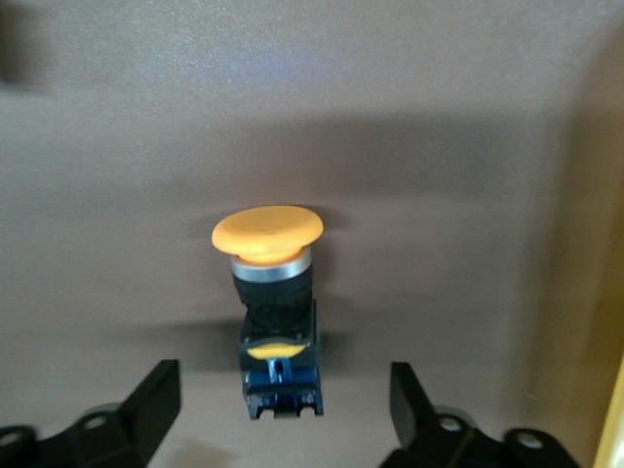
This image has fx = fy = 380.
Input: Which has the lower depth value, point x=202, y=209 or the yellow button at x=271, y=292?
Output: yellow button at x=271, y=292
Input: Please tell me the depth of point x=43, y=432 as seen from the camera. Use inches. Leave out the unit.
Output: 7.6
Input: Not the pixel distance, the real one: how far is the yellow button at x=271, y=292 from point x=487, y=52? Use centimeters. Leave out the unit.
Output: 11.2
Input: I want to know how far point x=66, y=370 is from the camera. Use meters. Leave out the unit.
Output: 0.179
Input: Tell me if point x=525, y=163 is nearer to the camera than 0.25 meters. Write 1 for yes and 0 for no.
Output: 1
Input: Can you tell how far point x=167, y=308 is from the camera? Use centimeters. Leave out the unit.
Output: 16.7
